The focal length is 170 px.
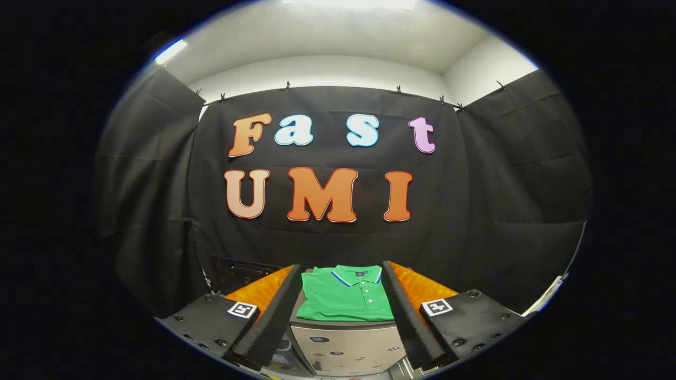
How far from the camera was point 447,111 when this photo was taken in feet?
3.334

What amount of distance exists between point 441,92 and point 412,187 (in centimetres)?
116.7

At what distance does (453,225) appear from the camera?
95.4cm

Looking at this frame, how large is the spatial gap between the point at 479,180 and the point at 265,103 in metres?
1.593

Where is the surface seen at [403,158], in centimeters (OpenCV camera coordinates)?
(36.7, -23.2, 96.3)

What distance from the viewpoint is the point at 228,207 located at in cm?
86.2

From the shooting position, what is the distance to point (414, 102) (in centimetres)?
101.4

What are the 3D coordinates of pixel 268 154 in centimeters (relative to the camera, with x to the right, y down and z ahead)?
(-43.5, -25.1, 90.9)

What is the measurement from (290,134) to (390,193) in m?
0.712

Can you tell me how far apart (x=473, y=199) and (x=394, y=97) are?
3.294ft

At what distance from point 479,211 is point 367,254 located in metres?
0.828

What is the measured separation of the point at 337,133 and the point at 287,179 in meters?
0.421

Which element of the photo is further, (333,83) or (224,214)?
(333,83)

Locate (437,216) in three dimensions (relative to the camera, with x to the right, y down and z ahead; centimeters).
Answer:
(59.7, 17.8, 95.4)

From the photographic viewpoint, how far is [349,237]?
3.000ft

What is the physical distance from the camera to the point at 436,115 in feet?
3.344

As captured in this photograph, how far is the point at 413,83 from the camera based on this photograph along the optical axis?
109.0cm

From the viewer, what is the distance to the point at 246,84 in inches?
37.67

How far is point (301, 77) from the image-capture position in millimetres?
1006
